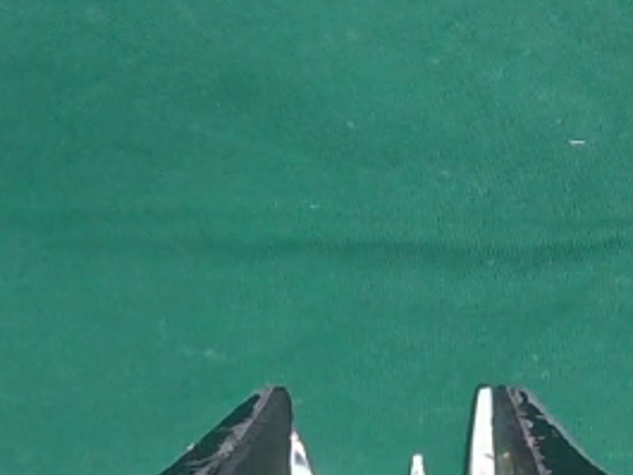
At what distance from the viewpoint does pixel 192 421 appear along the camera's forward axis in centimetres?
24.6

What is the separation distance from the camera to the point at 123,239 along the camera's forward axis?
0.231 metres

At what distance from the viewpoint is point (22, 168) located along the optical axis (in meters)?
0.225

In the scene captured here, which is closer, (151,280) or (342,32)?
(342,32)

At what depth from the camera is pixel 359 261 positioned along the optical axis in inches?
9.11

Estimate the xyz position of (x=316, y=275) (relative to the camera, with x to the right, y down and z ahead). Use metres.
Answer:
(0.000, 0.009, 0.233)

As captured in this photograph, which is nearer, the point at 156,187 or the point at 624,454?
the point at 156,187

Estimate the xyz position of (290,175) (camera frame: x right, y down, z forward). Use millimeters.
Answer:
(-6, -15, 224)

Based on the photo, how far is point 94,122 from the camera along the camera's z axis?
0.221 m

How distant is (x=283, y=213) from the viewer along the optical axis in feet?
0.747

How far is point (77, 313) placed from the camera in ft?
0.777

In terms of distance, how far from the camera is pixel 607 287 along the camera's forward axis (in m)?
0.233

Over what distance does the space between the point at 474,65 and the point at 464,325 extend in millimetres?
67

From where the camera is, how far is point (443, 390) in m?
0.243

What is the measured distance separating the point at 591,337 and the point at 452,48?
0.084 meters

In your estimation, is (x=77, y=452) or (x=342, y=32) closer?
(x=342, y=32)

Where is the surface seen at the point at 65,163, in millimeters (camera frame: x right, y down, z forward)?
(-57, -17, 225)

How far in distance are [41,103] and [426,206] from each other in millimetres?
91

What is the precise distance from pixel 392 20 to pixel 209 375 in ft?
0.328

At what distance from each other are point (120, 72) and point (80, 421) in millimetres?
90

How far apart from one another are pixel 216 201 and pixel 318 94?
0.036 meters
